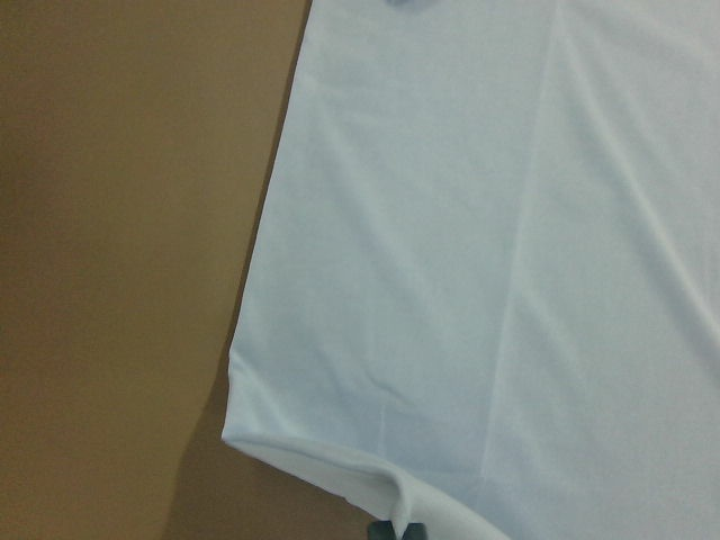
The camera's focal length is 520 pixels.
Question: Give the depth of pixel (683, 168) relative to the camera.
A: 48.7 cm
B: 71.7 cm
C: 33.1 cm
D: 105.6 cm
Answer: C

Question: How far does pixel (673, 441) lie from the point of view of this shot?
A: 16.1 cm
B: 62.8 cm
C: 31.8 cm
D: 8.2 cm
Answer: C

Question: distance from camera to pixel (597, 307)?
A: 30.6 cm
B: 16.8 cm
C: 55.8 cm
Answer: A

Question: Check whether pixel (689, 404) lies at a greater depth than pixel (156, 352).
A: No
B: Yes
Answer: B

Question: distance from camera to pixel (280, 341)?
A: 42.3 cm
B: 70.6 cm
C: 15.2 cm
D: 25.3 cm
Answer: D

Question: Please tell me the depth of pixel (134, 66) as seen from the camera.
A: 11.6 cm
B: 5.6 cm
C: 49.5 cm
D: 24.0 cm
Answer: D

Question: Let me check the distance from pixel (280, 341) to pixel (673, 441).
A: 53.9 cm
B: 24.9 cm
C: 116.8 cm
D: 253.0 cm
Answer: B

